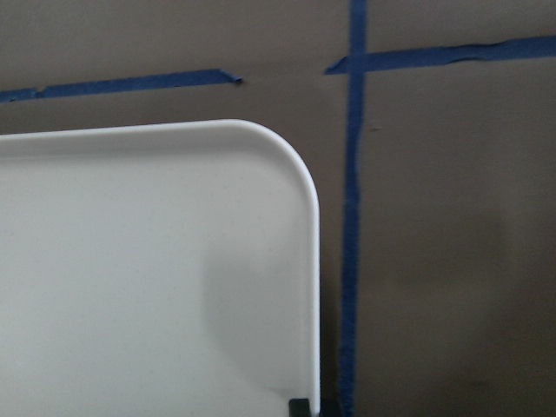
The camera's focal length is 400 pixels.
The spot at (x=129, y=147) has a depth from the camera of 191 millimeters.
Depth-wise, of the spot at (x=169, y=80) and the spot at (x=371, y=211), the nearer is the spot at (x=371, y=211).
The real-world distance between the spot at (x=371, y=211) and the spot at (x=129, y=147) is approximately 133 millimeters.
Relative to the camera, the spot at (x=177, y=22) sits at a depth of 280 millimeters.
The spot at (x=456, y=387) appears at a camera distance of 214 millimeters.
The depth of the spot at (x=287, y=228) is 179 millimeters.
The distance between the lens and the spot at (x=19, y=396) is 211 millimeters.
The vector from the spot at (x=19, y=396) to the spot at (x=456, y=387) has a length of 232 millimeters.
